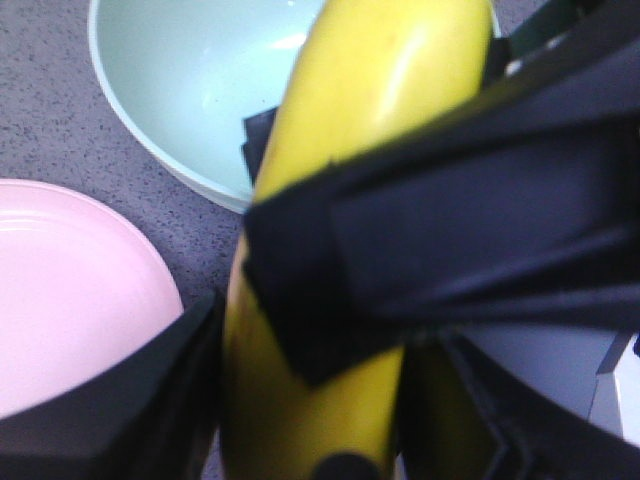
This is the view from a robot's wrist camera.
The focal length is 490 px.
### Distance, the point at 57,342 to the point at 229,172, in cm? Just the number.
12.6

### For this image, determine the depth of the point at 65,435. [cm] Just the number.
6.3

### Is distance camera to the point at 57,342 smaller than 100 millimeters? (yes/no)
No

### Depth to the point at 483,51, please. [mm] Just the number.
92

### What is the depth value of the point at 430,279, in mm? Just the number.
78

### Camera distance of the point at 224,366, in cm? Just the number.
10.6

